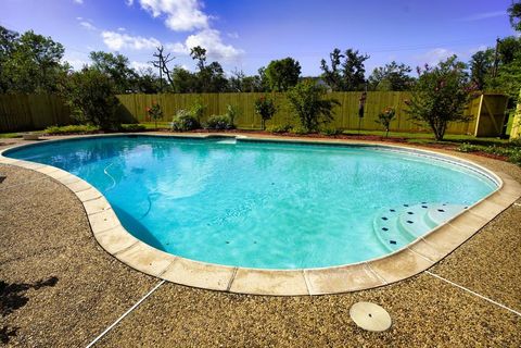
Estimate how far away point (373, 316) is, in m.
2.230
